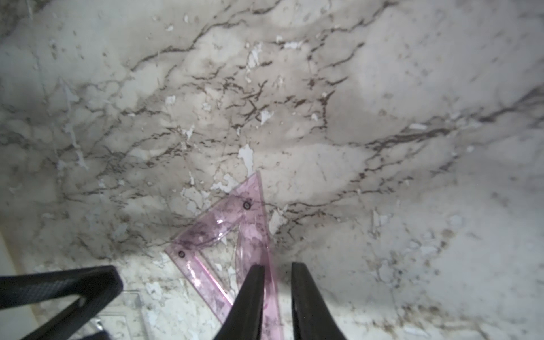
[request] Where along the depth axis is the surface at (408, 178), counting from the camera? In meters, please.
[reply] That's 0.081 meters.
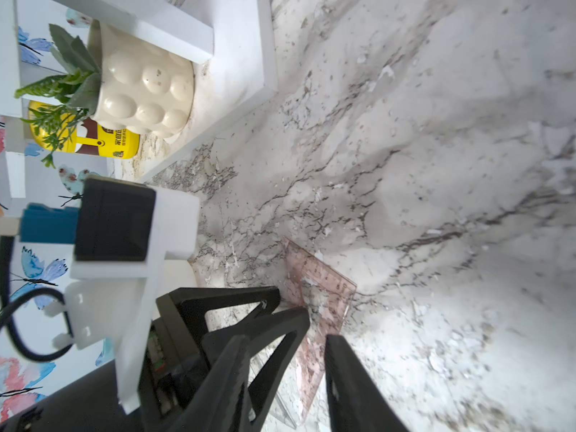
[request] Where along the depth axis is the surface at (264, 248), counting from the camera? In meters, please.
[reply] That's 0.214 meters.
